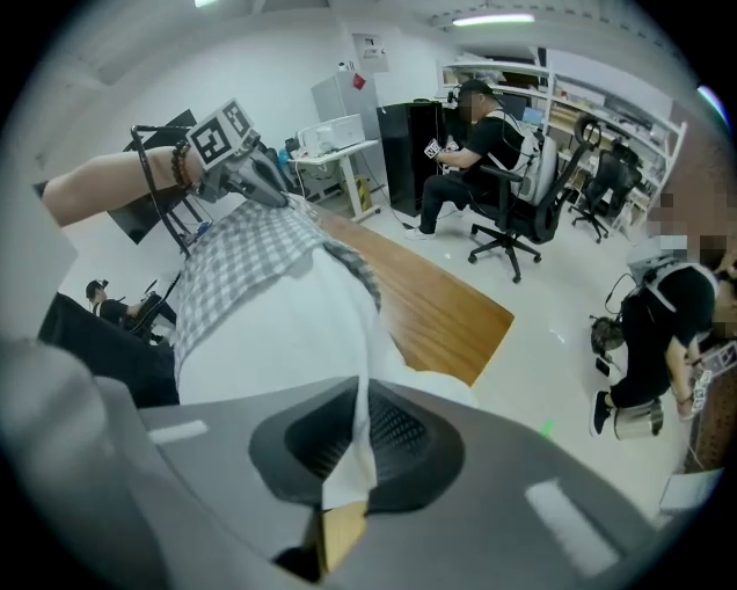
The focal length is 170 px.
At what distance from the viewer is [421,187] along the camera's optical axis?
1412mm

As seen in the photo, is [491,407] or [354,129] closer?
[491,407]

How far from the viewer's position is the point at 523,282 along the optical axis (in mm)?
1017

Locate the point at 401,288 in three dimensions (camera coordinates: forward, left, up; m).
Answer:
(0.360, -0.068, 0.014)

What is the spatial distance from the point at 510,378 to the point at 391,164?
1803 mm

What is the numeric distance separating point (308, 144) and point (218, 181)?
136.5cm

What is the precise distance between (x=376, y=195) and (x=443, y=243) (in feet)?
3.844

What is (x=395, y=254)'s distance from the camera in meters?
0.418

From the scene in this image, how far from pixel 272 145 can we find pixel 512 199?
226.2cm

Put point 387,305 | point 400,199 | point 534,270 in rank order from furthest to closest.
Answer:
point 400,199
point 534,270
point 387,305

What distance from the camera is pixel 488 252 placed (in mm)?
1220

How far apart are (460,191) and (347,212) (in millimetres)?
1276

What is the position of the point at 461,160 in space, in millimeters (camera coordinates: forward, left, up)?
(787, -525, 756)

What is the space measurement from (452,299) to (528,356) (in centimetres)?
92.9

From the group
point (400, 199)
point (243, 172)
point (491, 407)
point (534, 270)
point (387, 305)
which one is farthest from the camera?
point (400, 199)

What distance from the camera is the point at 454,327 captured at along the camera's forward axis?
29.2cm

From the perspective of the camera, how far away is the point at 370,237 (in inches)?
18.66

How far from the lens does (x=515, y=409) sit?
650mm

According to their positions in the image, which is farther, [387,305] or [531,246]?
[531,246]

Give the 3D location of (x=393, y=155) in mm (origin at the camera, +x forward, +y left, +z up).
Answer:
(1274, -211, 1183)

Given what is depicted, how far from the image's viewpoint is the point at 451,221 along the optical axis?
1.490m

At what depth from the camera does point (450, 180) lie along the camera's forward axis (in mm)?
961
